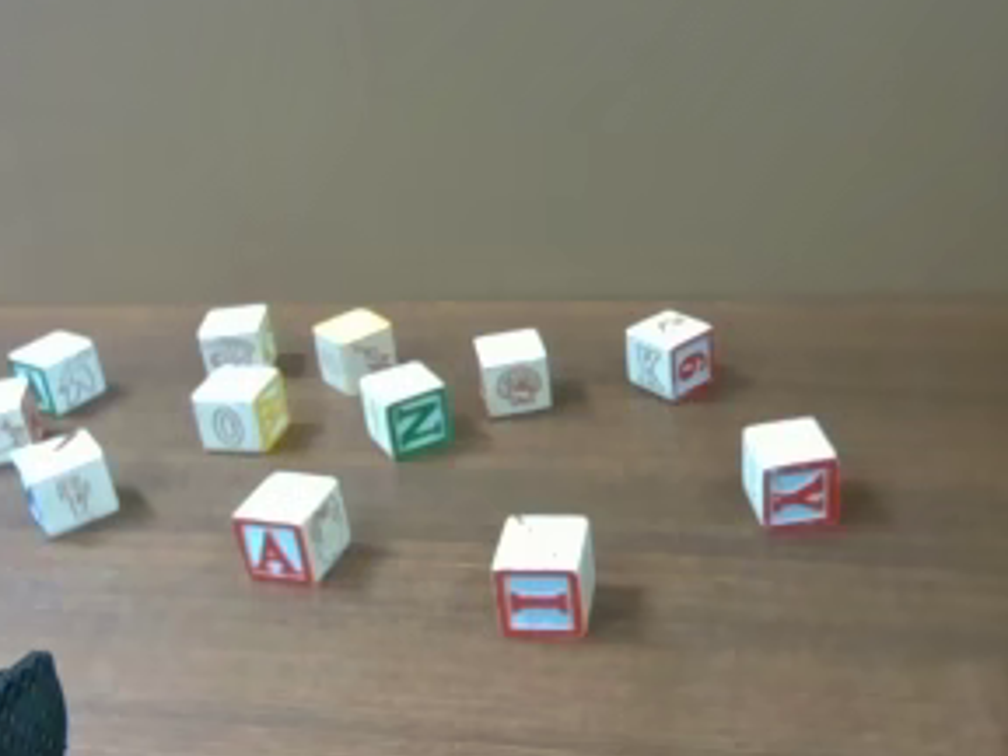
The real width of the animal-marked cube at pixel 540,565 is roughly 3.3 centimeters.
Seen from the camera, the animal-marked cube at pixel 540,565 lies at a depth of 37.7 centimeters.
